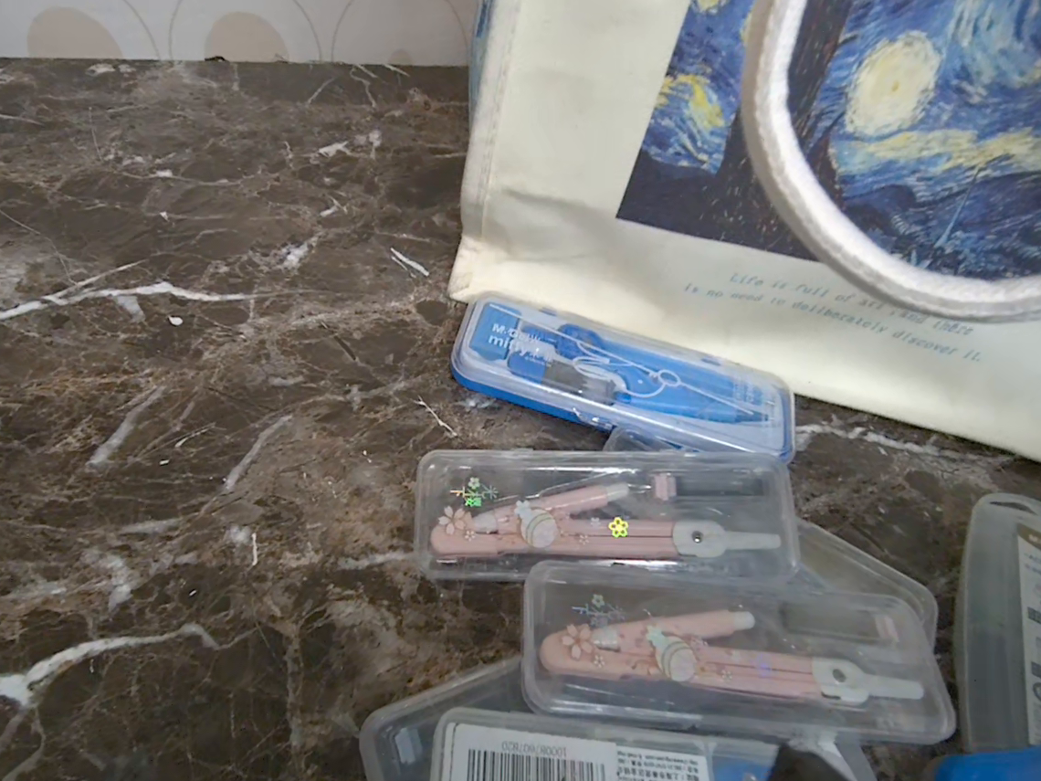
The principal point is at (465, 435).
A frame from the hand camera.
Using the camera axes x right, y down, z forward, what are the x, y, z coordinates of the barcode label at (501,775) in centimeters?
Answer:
(1.1, 8.6, 16.8)
